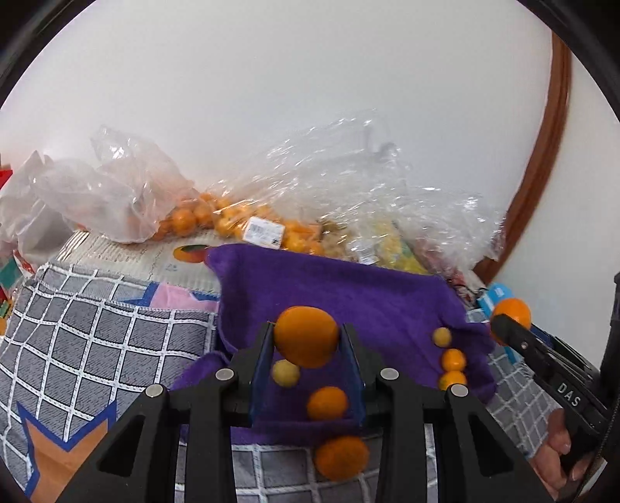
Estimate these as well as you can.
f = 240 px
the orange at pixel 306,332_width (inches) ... 1.3
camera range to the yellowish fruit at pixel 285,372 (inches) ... 7.2
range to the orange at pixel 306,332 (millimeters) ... 109
